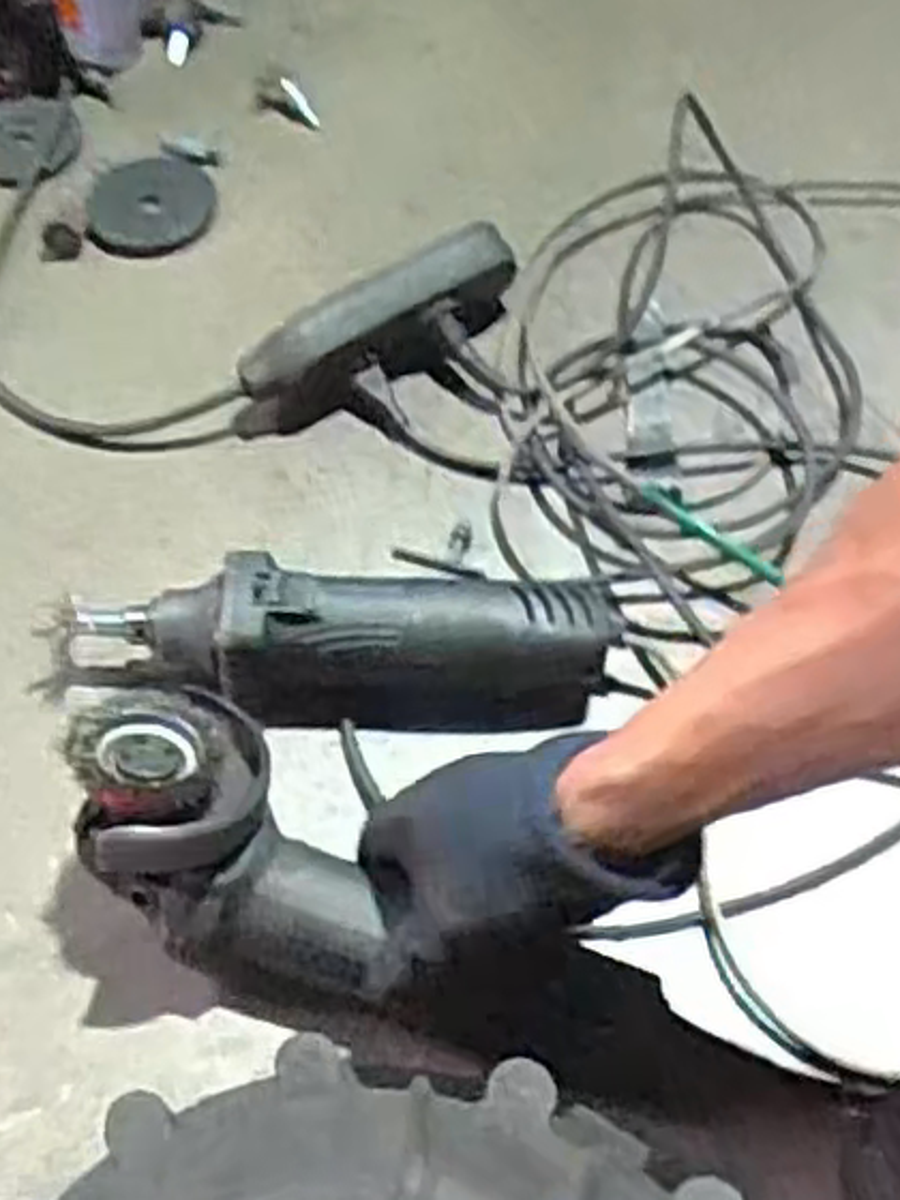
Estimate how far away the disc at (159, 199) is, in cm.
89.7
